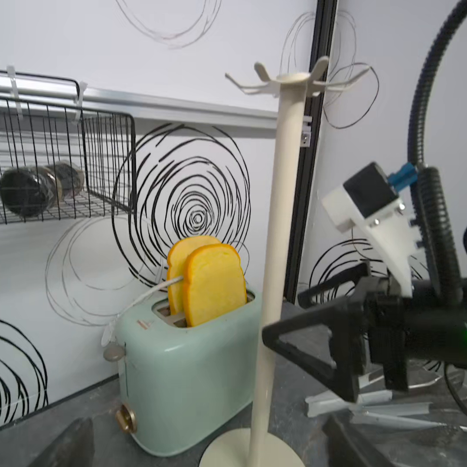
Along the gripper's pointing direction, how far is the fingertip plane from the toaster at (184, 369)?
That'd be 0.19 m.
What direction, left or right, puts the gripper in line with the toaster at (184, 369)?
It's left for the toaster at (184, 369).
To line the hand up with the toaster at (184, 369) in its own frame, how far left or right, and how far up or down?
The gripper should go 0.03 m left and 0.17 m down.
